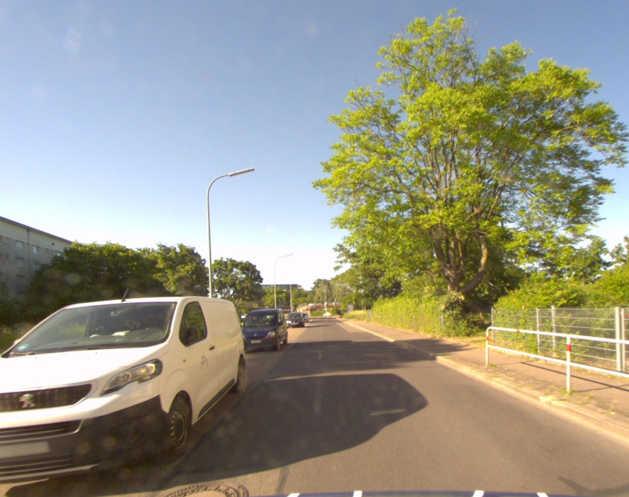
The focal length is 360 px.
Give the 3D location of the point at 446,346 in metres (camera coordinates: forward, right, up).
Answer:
(13.47, 5.38, -3.90)

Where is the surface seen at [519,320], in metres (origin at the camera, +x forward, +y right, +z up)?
(9.39, 5.87, -2.00)

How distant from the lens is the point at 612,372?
674cm

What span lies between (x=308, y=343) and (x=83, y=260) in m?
53.2

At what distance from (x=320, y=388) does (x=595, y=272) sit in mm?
46721

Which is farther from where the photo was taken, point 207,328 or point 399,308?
point 399,308

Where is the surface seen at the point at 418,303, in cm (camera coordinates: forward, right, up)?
(1951, 593, -307)

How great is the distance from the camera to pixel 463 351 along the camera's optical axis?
11.8 m

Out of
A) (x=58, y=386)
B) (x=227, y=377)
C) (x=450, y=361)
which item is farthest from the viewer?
(x=450, y=361)

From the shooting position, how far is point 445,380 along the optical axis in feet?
25.2

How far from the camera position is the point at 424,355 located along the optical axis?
11.5 metres

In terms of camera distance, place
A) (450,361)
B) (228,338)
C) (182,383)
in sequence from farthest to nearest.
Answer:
(450,361) → (228,338) → (182,383)

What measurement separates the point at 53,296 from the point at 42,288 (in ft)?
6.23

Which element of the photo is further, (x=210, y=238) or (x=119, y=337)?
(x=210, y=238)

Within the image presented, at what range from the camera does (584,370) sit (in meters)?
7.07

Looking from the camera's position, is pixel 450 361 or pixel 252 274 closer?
pixel 450 361

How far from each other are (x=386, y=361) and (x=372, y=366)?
56.2 inches

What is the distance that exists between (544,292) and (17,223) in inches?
2850

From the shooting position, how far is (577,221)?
54.5 ft

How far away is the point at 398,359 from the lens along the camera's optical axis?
11167 mm

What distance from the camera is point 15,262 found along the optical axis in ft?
197

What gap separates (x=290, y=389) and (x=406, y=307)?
53.7 ft

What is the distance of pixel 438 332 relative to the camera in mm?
16159
